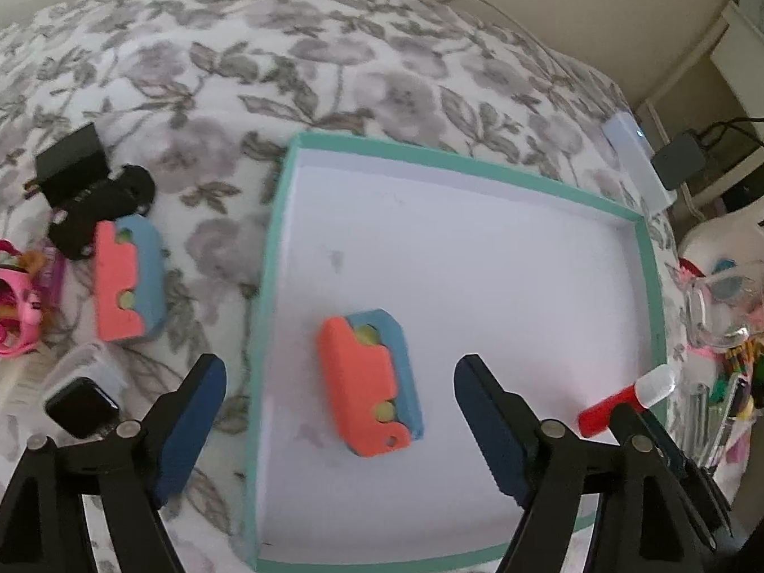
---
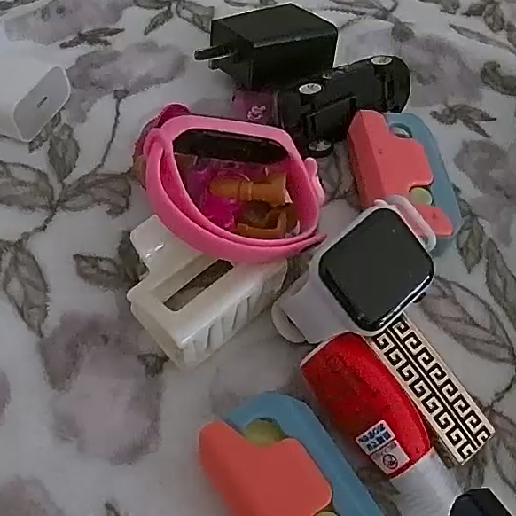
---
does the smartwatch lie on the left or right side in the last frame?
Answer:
right
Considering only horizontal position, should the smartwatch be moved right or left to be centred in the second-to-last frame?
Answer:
right
